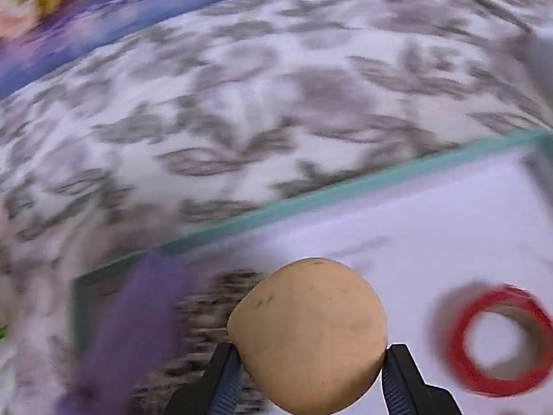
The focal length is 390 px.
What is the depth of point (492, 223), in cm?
20.2
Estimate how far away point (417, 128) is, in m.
0.234
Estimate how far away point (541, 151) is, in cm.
19.8
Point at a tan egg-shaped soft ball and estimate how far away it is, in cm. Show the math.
Pixel: (308, 331)
Edges: (274, 273), (356, 400)
Apparent size = √((356 - 274)² + (400 - 273)²) = 151 px
True size ≈ 4.5 cm
Distance from the camera = focal length · true size / apparent size = 390 · 4.5 / 151 = 11.6 cm
